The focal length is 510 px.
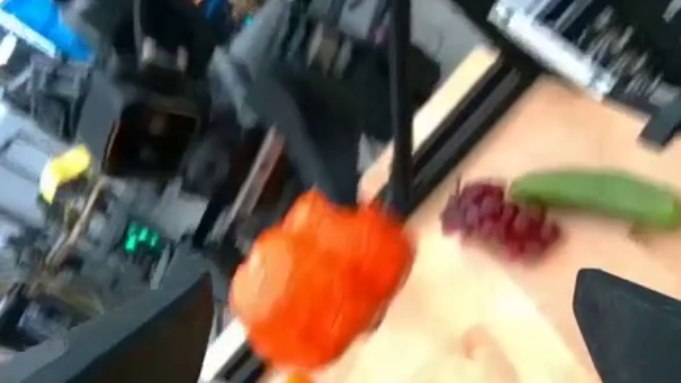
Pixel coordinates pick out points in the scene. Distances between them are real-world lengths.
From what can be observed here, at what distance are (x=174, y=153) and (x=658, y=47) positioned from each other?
23.72 inches

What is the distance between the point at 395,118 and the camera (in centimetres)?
60.3

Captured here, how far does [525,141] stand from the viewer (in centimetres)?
56.3

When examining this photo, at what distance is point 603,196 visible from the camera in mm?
401

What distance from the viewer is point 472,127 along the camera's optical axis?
63.2cm

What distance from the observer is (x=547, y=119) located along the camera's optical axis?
1.814 ft

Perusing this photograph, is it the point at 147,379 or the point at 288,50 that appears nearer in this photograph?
the point at 147,379

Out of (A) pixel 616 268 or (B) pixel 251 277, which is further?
(A) pixel 616 268

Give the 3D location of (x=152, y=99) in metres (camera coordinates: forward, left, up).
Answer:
(0.241, 0.088, 0.043)

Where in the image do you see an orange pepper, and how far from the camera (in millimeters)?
[318, 274], 188 millimeters

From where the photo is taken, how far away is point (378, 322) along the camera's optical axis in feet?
0.665

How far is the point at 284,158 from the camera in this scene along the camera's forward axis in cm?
27.3

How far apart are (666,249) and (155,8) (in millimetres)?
384

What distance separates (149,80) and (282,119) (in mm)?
70

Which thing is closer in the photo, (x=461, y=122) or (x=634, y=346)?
(x=634, y=346)

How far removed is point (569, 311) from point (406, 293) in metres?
0.206

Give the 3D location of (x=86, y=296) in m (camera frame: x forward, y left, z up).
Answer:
(4.599, 2.290, -0.948)

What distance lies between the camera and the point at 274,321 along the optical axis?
190 millimetres
